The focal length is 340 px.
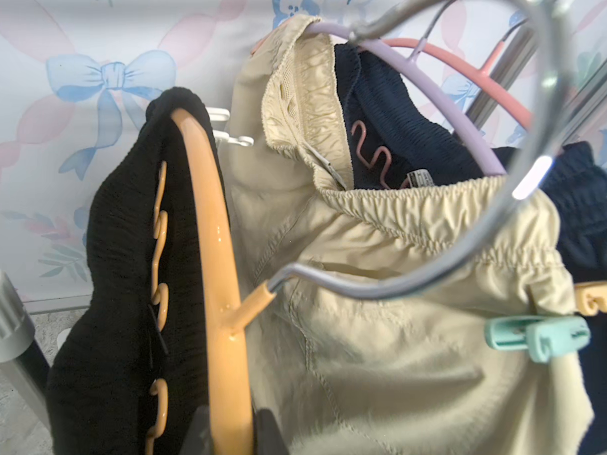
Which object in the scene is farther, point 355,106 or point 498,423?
point 355,106

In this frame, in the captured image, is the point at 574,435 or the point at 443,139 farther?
the point at 443,139

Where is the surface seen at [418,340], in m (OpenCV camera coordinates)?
(0.074, 0.071, 0.241)

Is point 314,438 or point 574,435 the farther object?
point 314,438

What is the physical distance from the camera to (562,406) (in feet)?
0.654

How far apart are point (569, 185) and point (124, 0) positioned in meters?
0.402

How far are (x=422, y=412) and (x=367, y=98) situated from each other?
0.284 metres

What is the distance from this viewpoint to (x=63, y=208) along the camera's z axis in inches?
17.16

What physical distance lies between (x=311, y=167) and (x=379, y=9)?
30.5 centimetres

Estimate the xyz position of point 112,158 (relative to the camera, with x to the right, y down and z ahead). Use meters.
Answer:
(-0.263, -0.089, 0.421)

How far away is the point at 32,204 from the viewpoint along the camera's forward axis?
41.1 centimetres

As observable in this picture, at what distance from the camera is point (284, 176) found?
30.9 cm

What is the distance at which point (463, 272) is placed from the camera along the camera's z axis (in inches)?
8.29

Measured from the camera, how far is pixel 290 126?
316 mm

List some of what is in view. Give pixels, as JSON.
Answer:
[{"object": "orange hanger", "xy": [216, 259]}]

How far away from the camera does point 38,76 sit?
0.325 meters

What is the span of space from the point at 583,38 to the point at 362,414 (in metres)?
0.654

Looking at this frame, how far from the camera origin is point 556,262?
19.3cm
